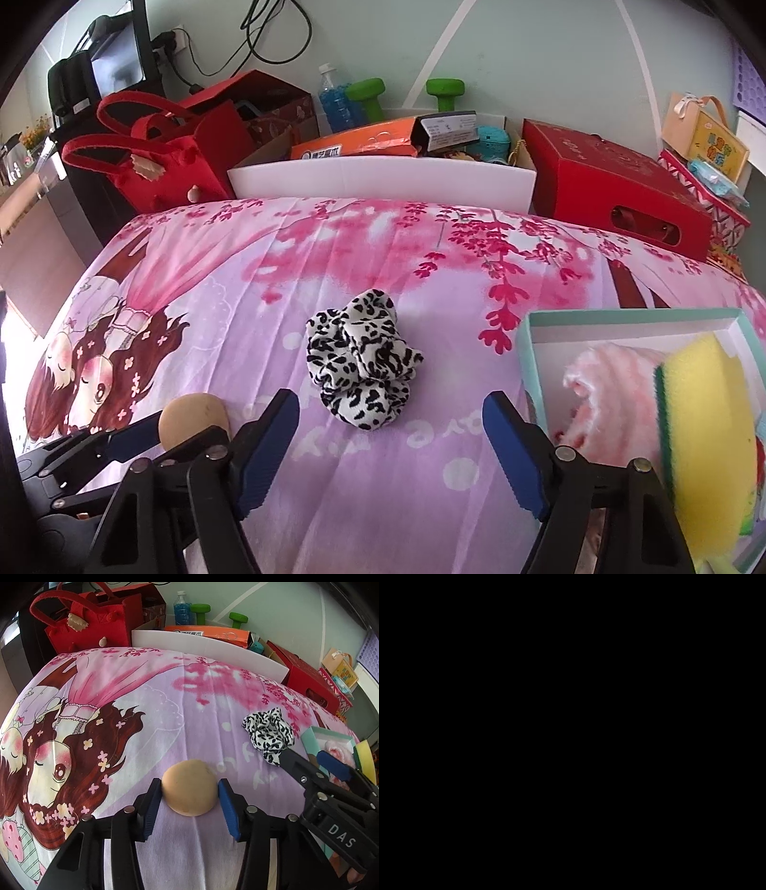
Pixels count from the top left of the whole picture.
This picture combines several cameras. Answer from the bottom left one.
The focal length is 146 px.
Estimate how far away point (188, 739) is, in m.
0.153
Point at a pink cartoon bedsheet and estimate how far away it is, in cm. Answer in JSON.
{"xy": [146, 714], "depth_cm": 16.1}
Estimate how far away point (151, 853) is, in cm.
9.1
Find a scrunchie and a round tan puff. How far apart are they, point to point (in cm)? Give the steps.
Scrunchie: pixel (268, 733), depth ~ 14.6 cm
Round tan puff: pixel (189, 788), depth ~ 10.9 cm
Difference in the image plane ~ 10.0 cm
Depth difference = 14.6 - 10.9 = 3.7 cm
Total distance = sqrt(difference in the image plane**2 + depth difference**2) = sqrt(10.0**2 + 3.7**2) = 10.7 cm
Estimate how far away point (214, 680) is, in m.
0.221
